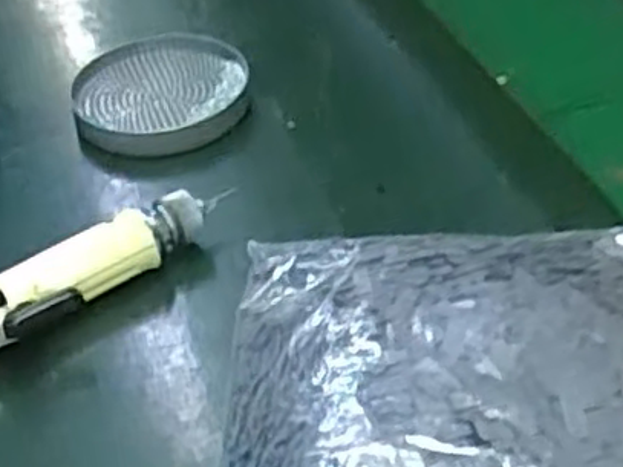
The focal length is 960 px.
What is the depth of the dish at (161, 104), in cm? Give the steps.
Edge pixels: (72, 117), (250, 79)
Physical span ≈ 11.8 cm
Span in pixels = √((250 − 72)² + (117 − 79)²) = 182 px
Depth = focal length × physical span ÷ span in pixels = 960 × 11.8 ÷ 182 = 62.2 cm
